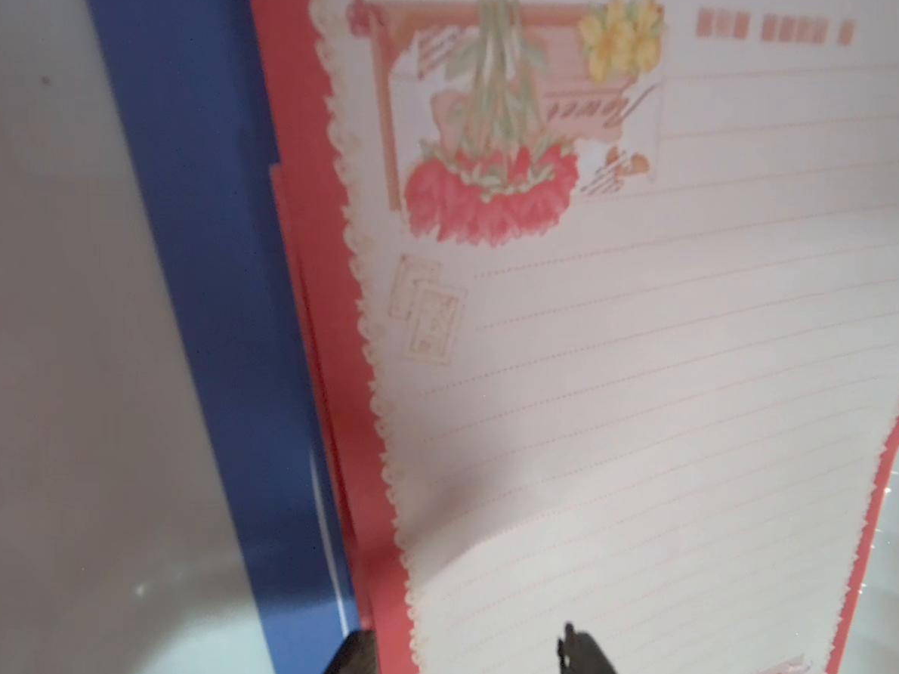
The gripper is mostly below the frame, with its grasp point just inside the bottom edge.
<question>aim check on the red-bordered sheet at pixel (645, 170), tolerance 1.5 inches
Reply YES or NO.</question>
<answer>NO.</answer>
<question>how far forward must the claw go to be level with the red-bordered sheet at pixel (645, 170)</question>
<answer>4.2 centimeters.</answer>
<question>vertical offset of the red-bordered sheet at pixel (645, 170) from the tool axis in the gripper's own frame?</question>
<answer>Up 7.7 centimeters.</answer>
